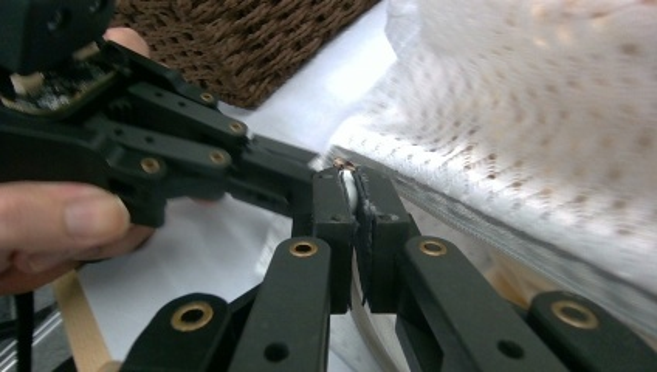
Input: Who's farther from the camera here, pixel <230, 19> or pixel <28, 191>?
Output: I'd go with pixel <230, 19>.
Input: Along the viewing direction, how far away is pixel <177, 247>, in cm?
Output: Maybe 18.1 centimeters.
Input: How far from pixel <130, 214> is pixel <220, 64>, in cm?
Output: I'd say 11.6 centimeters.
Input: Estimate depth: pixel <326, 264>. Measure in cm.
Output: I'd say 6.5 centimeters.
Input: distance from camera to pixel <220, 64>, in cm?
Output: About 20.5 centimeters.
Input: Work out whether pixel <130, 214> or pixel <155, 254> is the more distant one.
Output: Pixel <155, 254>, by depth.
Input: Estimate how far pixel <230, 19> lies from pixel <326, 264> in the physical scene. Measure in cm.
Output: roughly 18.3 centimeters
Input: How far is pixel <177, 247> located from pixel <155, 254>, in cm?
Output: Close to 1.3 centimeters.
